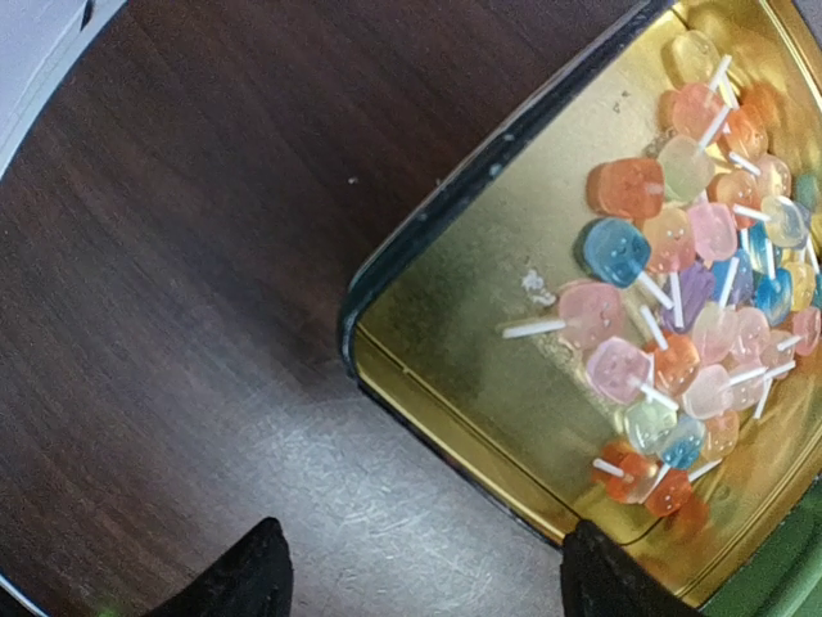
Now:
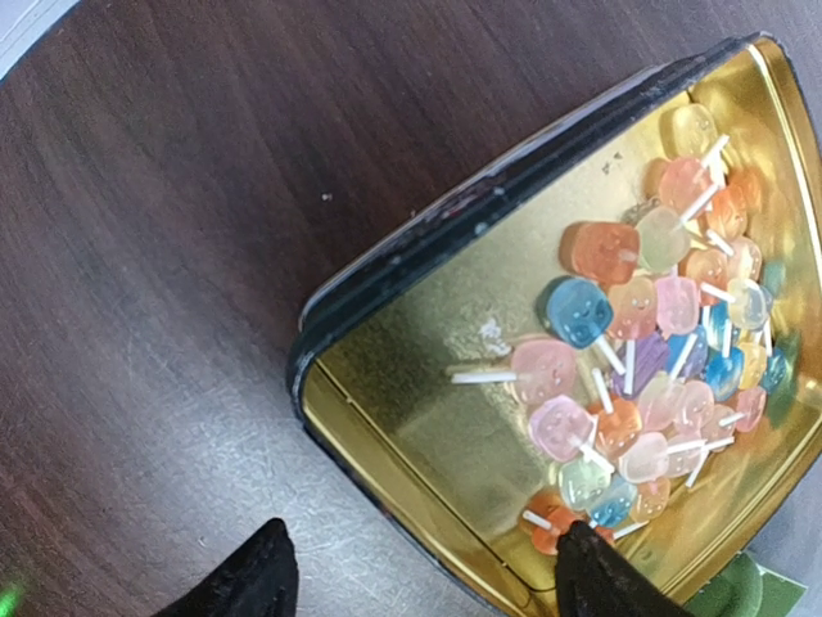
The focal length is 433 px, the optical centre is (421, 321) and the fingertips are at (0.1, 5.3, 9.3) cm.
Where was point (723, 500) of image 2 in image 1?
[794, 429]
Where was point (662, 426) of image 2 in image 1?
[720, 357]
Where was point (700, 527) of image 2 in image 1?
[774, 459]
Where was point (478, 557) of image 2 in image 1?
[555, 513]
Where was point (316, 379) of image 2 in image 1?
[371, 353]
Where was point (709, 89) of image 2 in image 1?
[703, 13]
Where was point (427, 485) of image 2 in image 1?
[495, 446]
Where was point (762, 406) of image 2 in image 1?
[818, 327]
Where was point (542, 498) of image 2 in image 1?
[611, 445]
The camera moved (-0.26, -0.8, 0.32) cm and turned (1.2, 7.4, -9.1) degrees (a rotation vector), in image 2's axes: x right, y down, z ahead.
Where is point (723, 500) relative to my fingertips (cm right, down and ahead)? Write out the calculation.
Match in image 1: (794, 429)
Lens distortion: too large to triangulate
Depth ≈ 14.9 cm
Right of the camera ≈ 13.4 cm
Down from the camera ≈ 8.0 cm
From the fingertips = (right, down, depth) − fingertips = (13.4, 8.0, 14.9) − (0.1, 5.3, 9.3) = (13.3, 2.7, 5.6) cm
Would the fingertips close on that exact spot? no
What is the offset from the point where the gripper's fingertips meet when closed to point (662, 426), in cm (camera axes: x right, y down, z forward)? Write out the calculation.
Match in image 1: (720, 357)
Lens distortion: too large to triangulate
Depth ≈ 15.4 cm
Right of the camera ≈ 9.8 cm
Down from the camera ≈ 4.2 cm
From the fingertips = (right, down, depth) − fingertips = (9.8, 4.2, 15.4) − (0.1, 5.3, 9.3) = (9.7, -1.1, 6.1) cm
Would the fingertips close on that exact spot? no
